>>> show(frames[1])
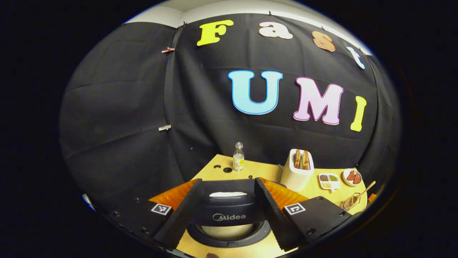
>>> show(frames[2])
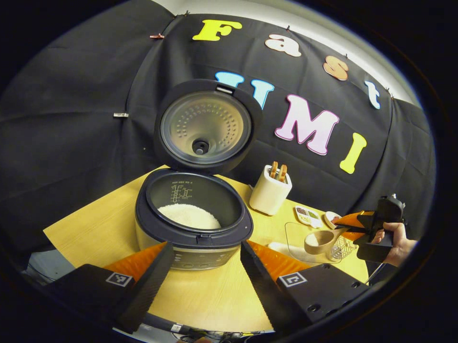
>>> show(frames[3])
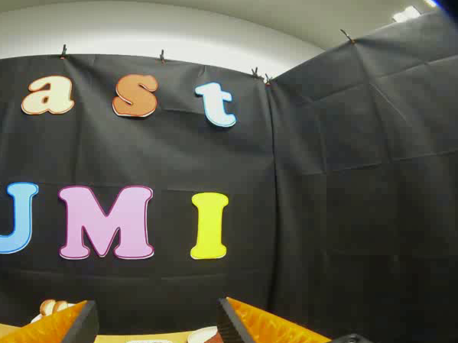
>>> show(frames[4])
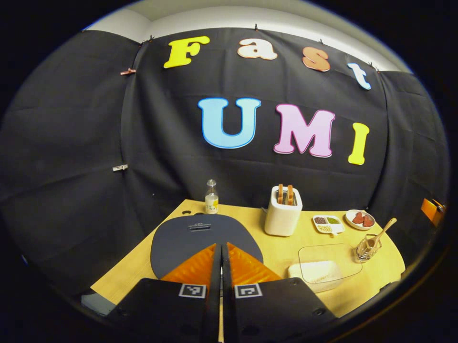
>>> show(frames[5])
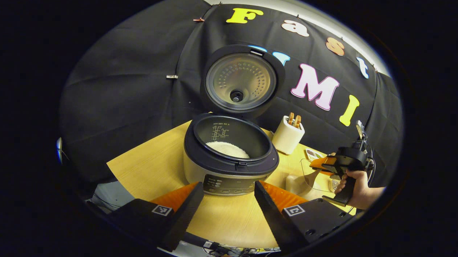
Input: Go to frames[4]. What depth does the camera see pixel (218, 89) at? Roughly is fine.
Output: roughly 718 millimeters
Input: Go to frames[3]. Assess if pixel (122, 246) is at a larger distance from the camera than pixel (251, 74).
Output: no
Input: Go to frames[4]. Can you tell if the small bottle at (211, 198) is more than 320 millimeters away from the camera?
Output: yes
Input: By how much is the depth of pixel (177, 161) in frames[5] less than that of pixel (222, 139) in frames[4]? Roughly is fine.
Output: 446 millimeters
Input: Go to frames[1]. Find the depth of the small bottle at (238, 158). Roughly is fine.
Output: roughly 616 millimeters
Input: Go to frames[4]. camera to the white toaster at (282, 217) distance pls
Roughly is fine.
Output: roughly 525 millimeters
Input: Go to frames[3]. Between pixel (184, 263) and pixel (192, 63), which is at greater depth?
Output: pixel (192, 63)
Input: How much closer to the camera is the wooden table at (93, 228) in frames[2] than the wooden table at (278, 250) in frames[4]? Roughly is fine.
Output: 234 millimeters
